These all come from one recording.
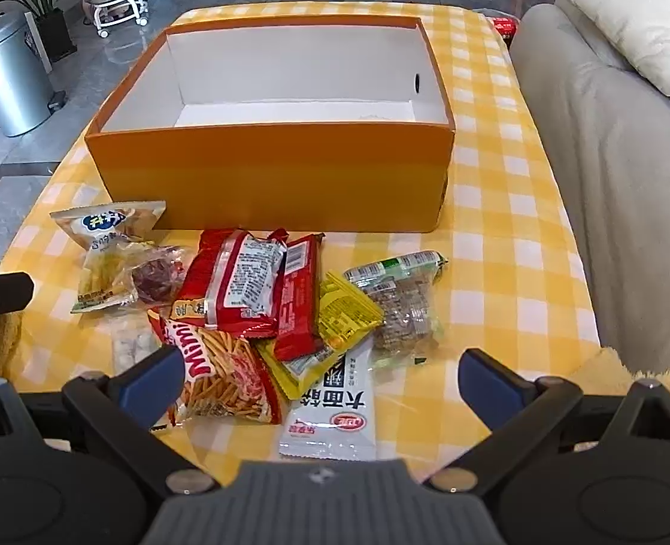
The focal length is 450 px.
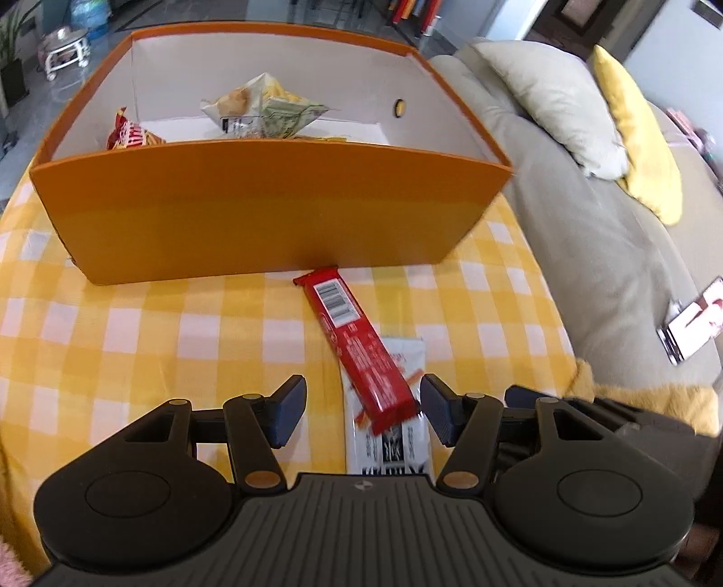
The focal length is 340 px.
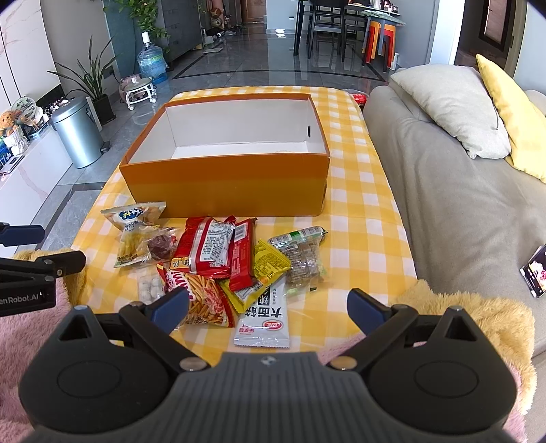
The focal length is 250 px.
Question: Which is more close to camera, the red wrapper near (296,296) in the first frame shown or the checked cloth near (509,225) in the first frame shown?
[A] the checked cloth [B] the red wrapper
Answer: [B]

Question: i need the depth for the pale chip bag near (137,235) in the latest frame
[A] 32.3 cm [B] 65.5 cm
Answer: [A]

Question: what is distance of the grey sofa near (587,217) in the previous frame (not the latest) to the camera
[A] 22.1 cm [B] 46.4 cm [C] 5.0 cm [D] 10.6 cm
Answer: [B]

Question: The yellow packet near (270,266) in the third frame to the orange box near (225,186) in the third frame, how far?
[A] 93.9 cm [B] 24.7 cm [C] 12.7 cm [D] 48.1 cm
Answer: [C]

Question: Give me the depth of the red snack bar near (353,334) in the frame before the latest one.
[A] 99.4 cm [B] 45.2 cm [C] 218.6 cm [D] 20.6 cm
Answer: [D]

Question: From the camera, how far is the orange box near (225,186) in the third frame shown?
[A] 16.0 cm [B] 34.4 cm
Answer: [B]

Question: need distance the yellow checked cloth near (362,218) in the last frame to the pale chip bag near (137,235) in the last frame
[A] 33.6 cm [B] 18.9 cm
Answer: [A]

